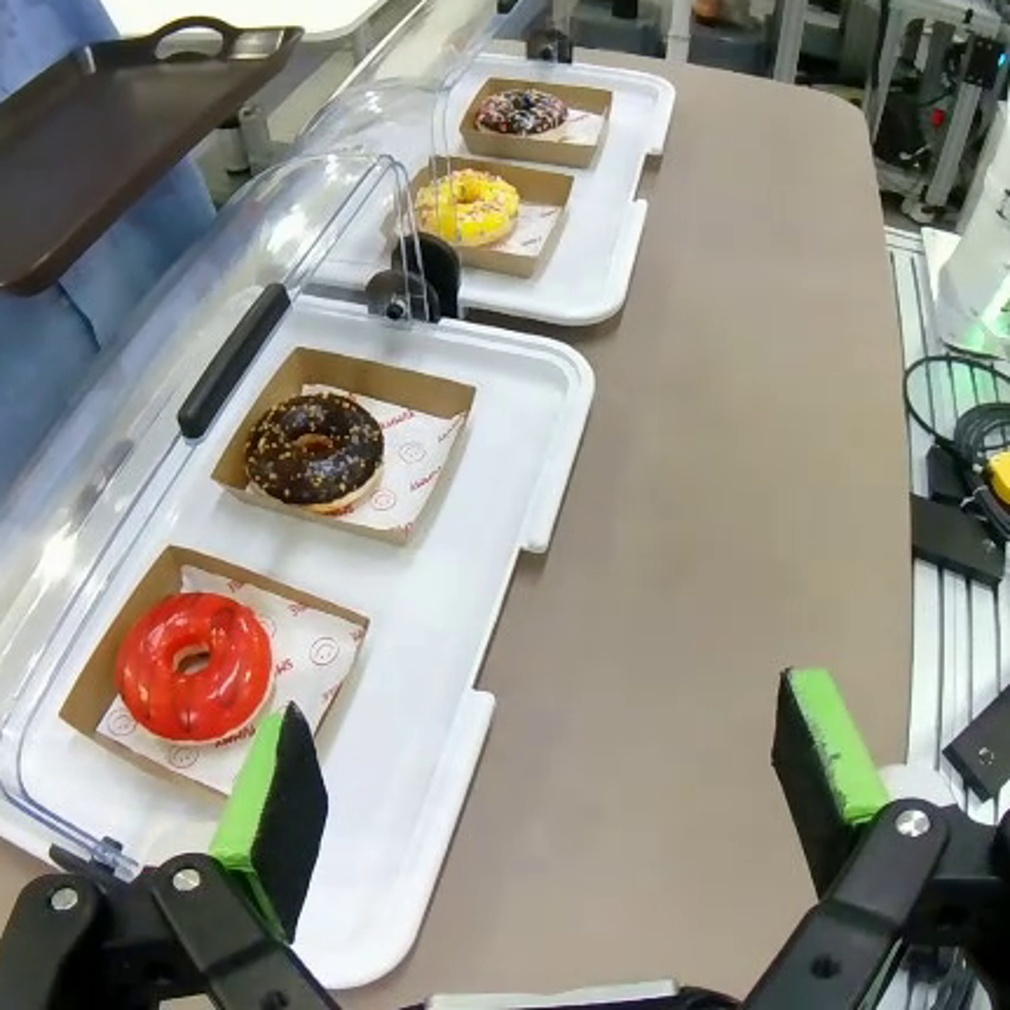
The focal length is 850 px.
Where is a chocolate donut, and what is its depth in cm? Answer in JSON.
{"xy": [317, 446], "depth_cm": 54.7}
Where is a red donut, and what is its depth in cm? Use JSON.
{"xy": [198, 657], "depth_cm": 45.5}
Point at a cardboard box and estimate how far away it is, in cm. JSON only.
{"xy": [535, 148], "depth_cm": 79.9}
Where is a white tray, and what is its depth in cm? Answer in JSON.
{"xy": [406, 727], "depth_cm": 45.3}
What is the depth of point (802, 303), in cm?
68.5
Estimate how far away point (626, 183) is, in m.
0.780
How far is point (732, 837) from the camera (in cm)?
41.7
